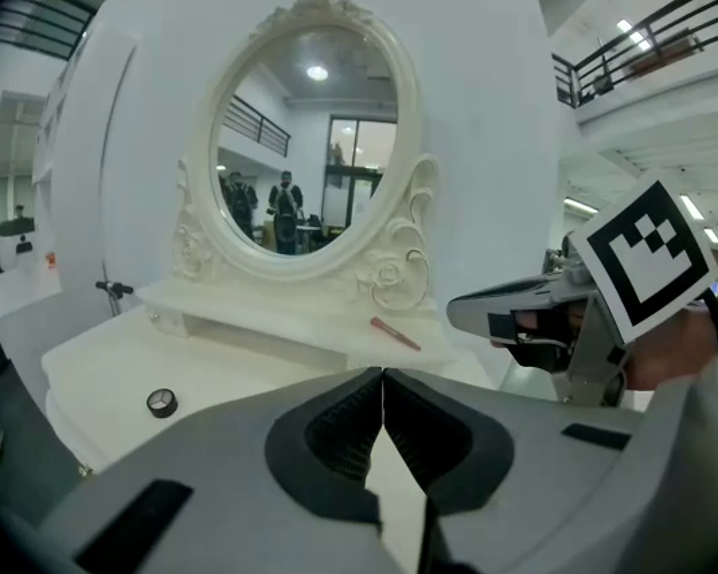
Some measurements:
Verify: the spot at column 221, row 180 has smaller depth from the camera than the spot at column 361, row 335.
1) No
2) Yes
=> 1)
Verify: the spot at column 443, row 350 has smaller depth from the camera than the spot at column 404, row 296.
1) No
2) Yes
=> 2)
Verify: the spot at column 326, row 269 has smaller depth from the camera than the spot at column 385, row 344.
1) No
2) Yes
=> 1)
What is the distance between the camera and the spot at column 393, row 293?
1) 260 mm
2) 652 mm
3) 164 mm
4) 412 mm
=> 4)
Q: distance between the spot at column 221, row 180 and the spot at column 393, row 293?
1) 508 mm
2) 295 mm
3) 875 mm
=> 1)
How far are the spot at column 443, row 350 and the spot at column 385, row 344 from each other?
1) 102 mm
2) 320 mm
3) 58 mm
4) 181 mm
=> 1)
